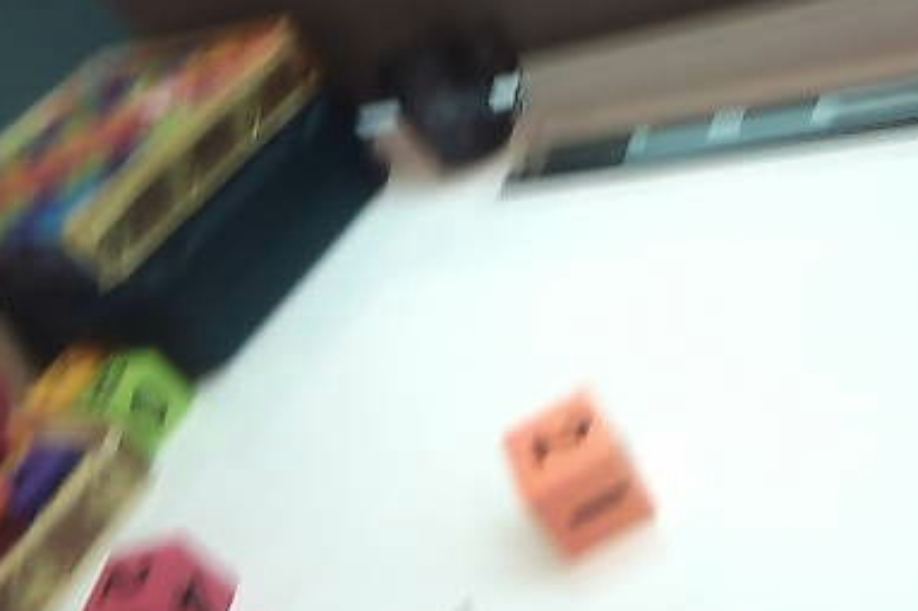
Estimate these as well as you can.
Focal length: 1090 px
> Leave the leftmost of the two items and take the other. Which one gets taken, the red block near [156, 605] or the orange block near [574, 473]?
the orange block
> With x increasing rightward in the image, would sorting the list [the red block near [156, 605], the orange block near [574, 473]] by ascending x leave it unchanged?
yes
